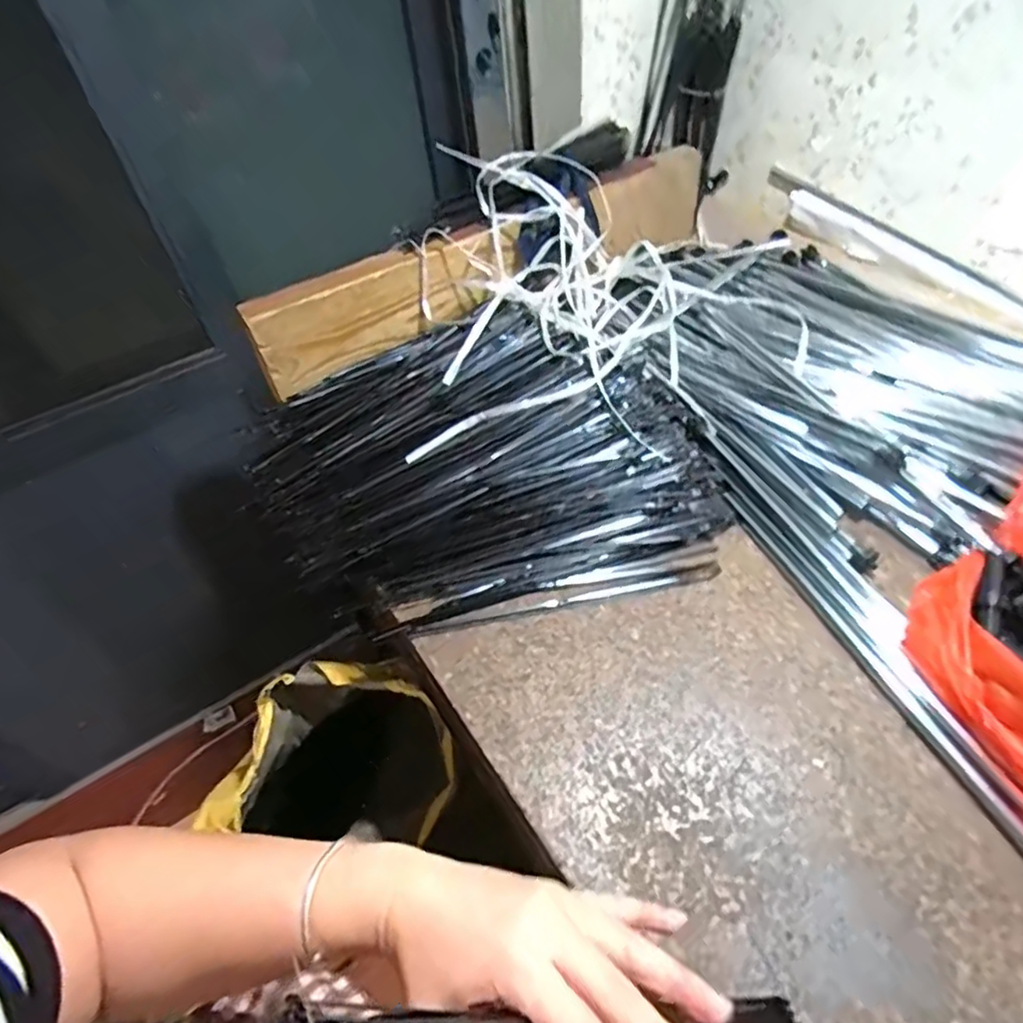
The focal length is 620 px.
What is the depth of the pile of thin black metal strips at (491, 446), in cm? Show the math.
Opposite edges: (293, 561), (689, 421)
Real size ≈ 37.4 cm
Size in pixels = √((689 - 293)² + (561 - 421)²) = 420 px
Distance from the camera = focal length × real size / size in pixels = 620 × 37.4 / 420 = 55.2 cm
